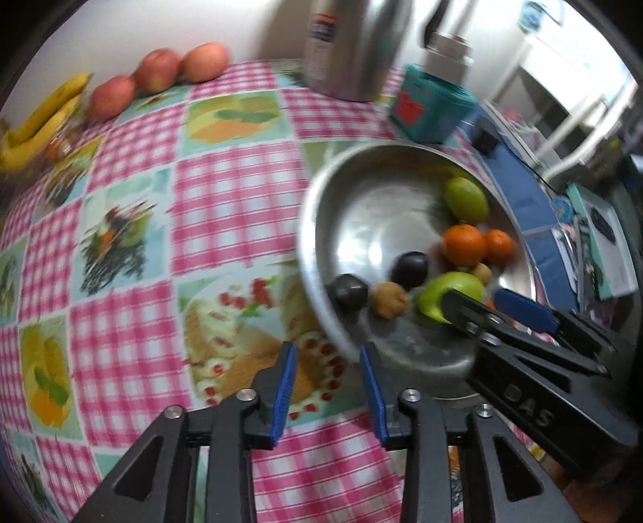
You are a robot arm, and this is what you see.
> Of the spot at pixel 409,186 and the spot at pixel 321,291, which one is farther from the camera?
spot at pixel 409,186
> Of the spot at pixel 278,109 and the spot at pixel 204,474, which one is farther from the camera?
spot at pixel 278,109
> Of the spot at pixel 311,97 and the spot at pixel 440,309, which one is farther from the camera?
spot at pixel 311,97
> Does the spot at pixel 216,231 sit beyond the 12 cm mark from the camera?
Yes.
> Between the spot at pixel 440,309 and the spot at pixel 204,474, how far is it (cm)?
19.5
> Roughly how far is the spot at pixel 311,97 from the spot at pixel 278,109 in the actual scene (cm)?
5.3
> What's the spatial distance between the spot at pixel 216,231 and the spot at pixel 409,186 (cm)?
18.1
